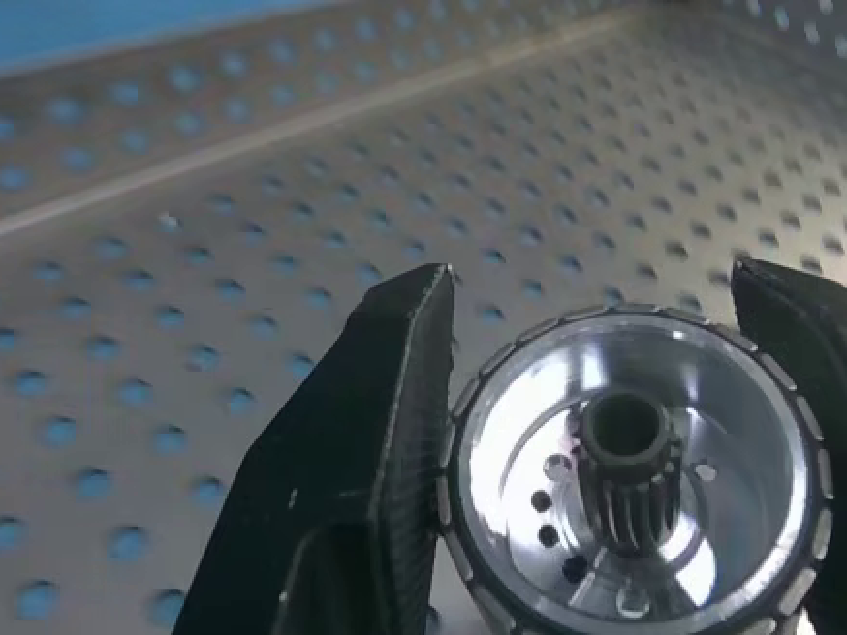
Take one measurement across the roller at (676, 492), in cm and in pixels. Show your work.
Real size ~ 3.7 cm
Endpoints: (440, 492), (830, 492)
Size in the image = 830 - 440 = 390 px
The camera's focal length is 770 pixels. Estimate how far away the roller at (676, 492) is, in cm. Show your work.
Depth = focal length * real size / size in the image = 770 * 3.7 / 390 = 7.3 cm
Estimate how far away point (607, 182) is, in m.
0.240
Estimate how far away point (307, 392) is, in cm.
7.4
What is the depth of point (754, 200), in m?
0.248
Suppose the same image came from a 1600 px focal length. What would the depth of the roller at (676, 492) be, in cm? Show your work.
Depth = focal length * real size / size in the image = 1600 * 3.7 / 390 = 15.2 cm
